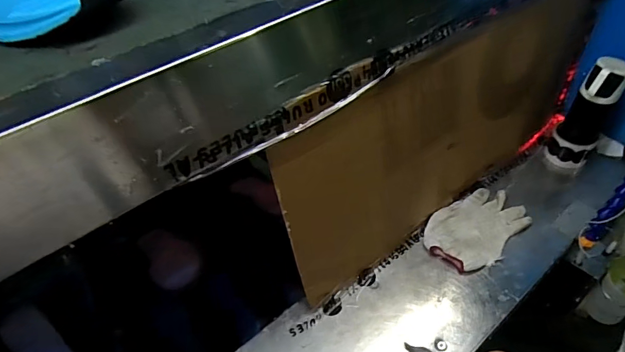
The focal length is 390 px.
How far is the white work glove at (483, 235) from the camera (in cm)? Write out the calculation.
Edge pixels: (505, 190), (443, 260)
True size ≈ 17.4 cm
Size in pixels = √((505 − 443)² + (260 − 190)²) = 94 px
Distance from the camera = focal length × true size ÷ size in pixels = 390 × 17.4 ÷ 94 = 72.2 cm
